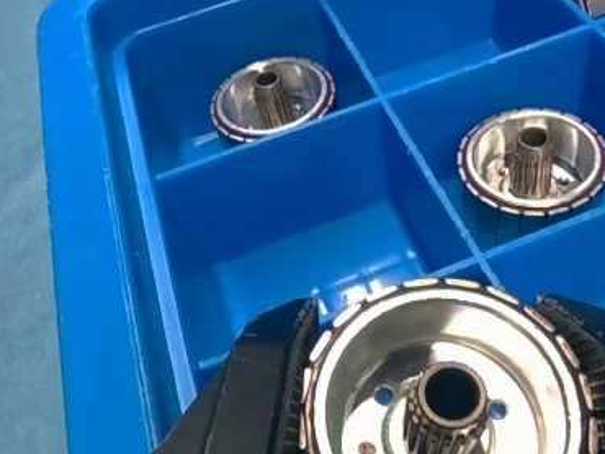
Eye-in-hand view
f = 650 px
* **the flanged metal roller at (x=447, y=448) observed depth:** 0.075 meters
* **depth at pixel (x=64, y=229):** 0.128 meters
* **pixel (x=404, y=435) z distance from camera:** 0.079 meters
